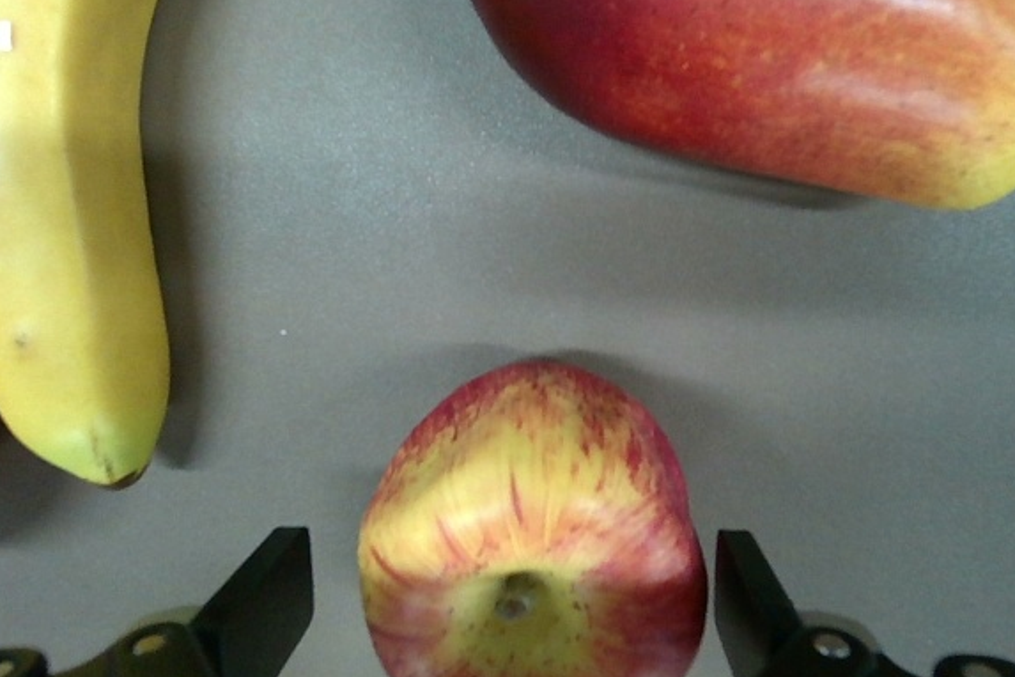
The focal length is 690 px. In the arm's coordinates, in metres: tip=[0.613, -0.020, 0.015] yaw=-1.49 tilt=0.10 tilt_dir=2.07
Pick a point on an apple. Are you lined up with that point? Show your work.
Apple: pixel (528, 546)
Spot straight below the gripper: (513, 568)
Offset right in the image: about 0.010 m
Offset up in the image: about 0.027 m
Image right, in the arm's axes = (cos(yaw), sin(yaw)) = (cos(-1.49), sin(-1.49)) = (0.081, -0.997)
Image up, in the arm's axes = (-sin(yaw), cos(yaw)) = (0.997, 0.081)
Move = offset right * image right + offset up * image up = 0.010 * (0.081, -0.997) + 0.027 * (0.997, 0.081) = (0.028, -0.008) m
New position = tip + move = (0.613, -0.020) + (0.028, -0.008) = (0.641, -0.028) m
Length of the move = sqrt(0.028^2 + (-0.008)^2) = 0.029 m
Lined up (within 0.02 m)? 0.029 >= 0.02, so no
